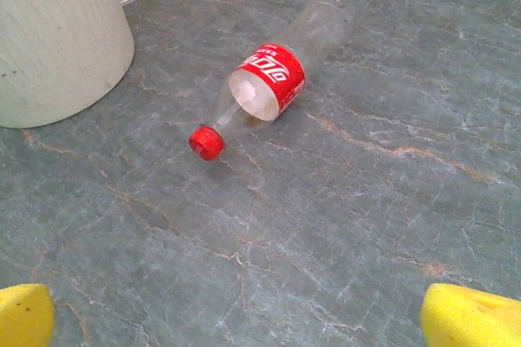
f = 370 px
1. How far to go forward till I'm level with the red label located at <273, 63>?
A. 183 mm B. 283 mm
B.
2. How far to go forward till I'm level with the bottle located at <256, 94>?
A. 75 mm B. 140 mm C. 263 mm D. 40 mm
C.
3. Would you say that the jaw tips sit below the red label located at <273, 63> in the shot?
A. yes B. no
A.
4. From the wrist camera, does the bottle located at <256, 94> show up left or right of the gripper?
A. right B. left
A.
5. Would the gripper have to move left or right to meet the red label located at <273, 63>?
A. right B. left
A.
